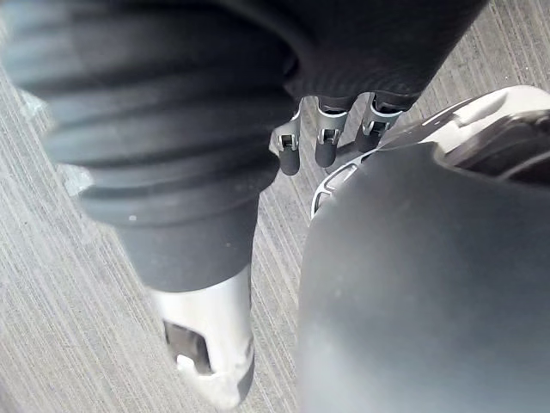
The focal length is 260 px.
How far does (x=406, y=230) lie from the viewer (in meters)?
0.095

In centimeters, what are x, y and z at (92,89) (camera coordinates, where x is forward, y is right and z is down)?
(4.5, -3.1, -2.2)

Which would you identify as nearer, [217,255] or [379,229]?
[217,255]

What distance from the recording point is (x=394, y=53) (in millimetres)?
74

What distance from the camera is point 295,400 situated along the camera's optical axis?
0.763 metres

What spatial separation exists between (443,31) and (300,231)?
1.916ft

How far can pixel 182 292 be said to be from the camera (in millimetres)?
61

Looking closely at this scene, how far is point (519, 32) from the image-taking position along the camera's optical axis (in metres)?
0.522

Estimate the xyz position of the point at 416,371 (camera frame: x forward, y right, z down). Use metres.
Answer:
(0.069, 0.039, 0.041)

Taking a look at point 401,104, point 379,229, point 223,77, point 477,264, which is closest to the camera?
point 223,77

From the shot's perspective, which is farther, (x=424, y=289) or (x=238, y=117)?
(x=424, y=289)

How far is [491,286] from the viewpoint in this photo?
68 millimetres

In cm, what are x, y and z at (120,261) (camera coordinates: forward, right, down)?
(75.5, -43.0, 12.8)

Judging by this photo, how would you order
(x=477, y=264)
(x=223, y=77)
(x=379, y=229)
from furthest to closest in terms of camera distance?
(x=379, y=229) > (x=477, y=264) > (x=223, y=77)

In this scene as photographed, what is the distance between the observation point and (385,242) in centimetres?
9.8

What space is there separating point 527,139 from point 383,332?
10.9cm

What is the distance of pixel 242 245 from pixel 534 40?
0.815 m

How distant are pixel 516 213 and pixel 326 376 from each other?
0.077 metres

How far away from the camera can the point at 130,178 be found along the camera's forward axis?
0.168ft

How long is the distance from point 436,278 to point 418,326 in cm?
1.6

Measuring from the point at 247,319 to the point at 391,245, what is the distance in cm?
5.8

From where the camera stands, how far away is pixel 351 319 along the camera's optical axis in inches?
3.50
